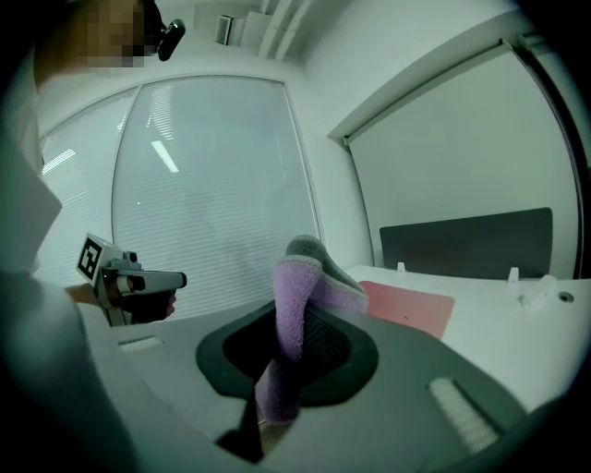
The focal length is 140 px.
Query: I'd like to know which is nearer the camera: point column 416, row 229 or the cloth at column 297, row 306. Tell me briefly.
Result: the cloth at column 297, row 306
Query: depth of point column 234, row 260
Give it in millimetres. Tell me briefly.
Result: The depth is 702 mm.
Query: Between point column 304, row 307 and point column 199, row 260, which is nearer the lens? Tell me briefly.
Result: Point column 304, row 307 is closer to the camera.
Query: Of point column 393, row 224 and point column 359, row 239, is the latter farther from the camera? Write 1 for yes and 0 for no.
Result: 1
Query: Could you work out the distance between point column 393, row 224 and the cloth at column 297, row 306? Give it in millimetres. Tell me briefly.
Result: I get 1022 mm.
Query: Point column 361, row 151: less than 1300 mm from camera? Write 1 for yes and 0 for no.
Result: 1
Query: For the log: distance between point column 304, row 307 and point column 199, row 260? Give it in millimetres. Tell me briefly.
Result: 734 mm or so.
